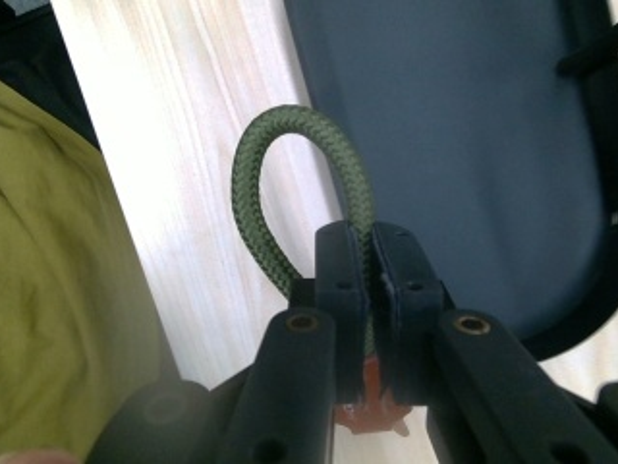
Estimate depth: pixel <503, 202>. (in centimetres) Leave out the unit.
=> 24.1
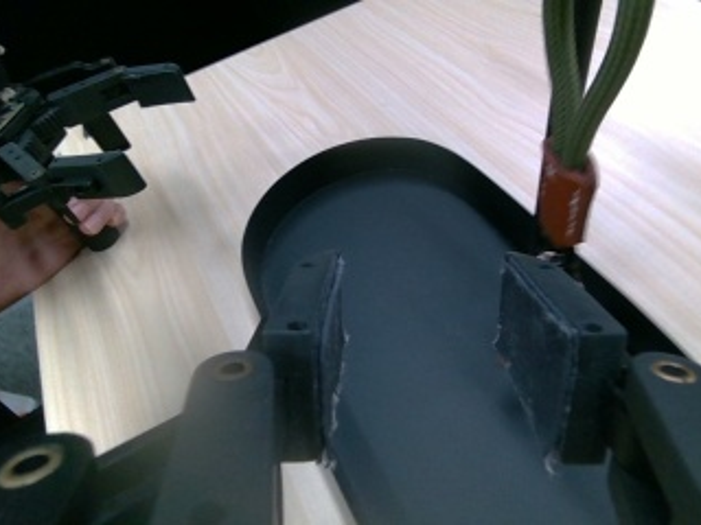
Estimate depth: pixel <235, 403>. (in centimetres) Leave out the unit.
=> 6.2
